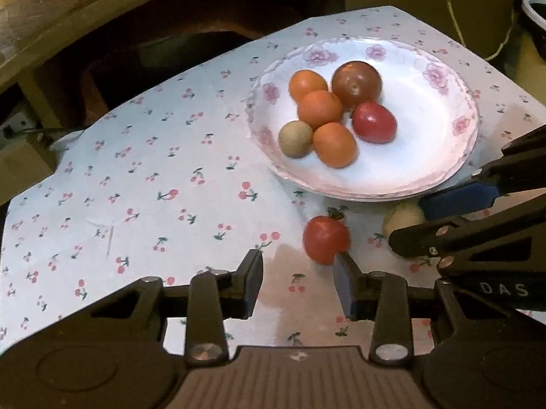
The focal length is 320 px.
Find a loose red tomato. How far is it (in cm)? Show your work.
Position in the image: (326, 238)
Edges: (307, 254), (343, 222)
Span in pixels = √((343 - 307)² + (254 - 222)²) = 48 px
Real span ≈ 2.9 cm
Depth = focal length × real span / span in pixels = 320 × 2.9 / 48 = 19.3 cm
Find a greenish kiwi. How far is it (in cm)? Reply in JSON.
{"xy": [403, 219], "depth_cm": 18.1}
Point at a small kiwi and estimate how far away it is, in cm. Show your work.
Position in the image: (295, 138)
Edges: (292, 158), (297, 120)
Span in pixels = √((297 - 292)² + (158 - 120)²) = 38 px
Real span ≈ 2.7 cm
Depth = focal length × real span / span in pixels = 320 × 2.7 / 38 = 22.7 cm
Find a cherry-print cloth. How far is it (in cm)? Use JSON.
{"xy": [134, 187], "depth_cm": 24.7}
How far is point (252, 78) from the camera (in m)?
0.311
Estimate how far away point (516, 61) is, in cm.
54.8
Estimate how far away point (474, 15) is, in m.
0.448
